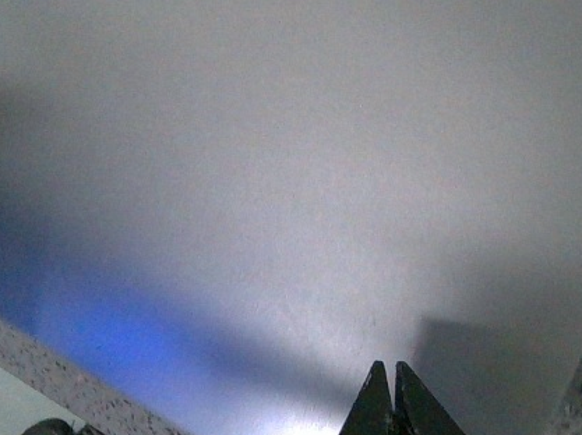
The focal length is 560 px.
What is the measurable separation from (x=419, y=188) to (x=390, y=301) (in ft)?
0.083

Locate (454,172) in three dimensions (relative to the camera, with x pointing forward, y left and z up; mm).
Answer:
(115, -34, 9)

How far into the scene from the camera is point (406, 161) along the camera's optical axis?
0.118 metres

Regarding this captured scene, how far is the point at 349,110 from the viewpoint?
0.124 m

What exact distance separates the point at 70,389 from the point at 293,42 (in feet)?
0.575

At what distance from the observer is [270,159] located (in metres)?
0.132

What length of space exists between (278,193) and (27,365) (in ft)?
0.565

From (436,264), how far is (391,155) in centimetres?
2.5

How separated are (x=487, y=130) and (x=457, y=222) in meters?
0.020

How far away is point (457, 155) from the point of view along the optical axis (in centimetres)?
11.5

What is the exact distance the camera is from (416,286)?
0.390ft

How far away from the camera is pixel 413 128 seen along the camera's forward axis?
0.118 meters

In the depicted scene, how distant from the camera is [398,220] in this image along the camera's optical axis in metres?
0.118

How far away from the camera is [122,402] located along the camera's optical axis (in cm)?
21.5

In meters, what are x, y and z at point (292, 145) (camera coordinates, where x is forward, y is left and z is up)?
(0.130, 0.000, 0.016)

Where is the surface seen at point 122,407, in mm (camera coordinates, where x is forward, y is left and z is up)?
(215, 65, -74)

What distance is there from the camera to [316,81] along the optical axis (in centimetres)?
12.8
